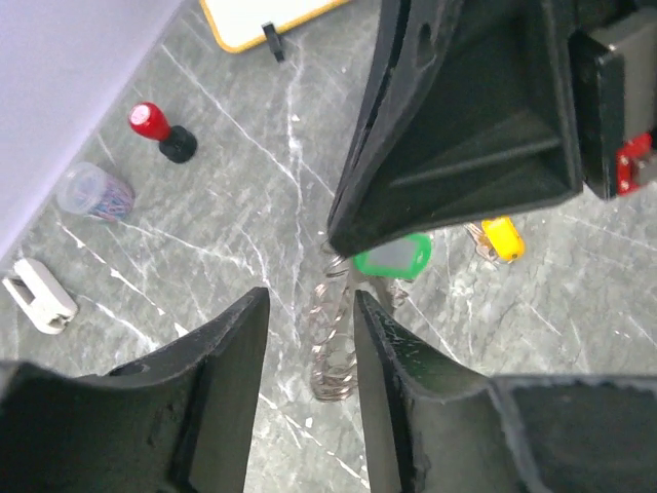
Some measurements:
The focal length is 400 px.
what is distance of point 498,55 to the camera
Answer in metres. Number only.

0.099

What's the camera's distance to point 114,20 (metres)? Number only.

0.514

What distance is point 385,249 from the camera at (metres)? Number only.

0.160

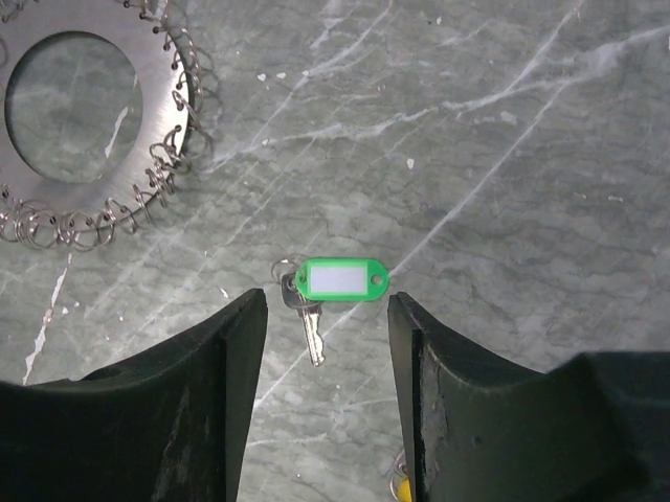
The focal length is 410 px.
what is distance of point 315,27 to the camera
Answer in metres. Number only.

0.219

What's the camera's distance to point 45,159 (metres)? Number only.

0.238

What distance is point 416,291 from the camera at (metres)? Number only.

0.216

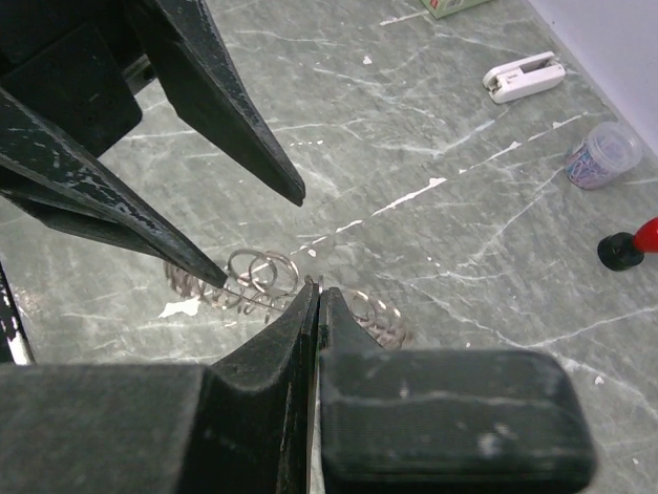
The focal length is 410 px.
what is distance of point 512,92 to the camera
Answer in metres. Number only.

0.492

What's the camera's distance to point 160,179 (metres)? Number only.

0.417

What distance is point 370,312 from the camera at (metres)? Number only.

0.401

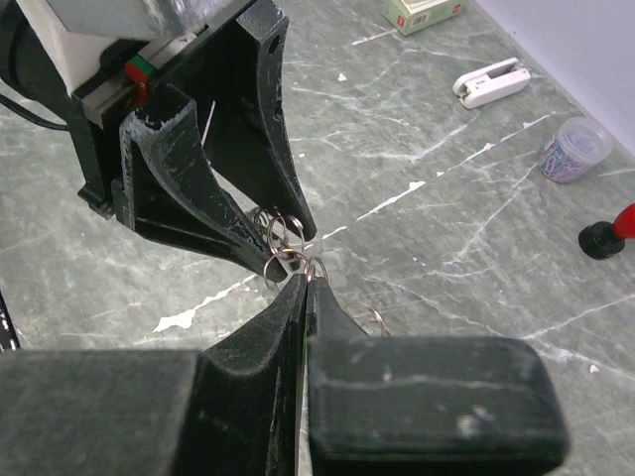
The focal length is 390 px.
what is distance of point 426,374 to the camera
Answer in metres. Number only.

0.033

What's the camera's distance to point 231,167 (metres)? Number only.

0.205

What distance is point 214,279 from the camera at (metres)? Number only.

0.382

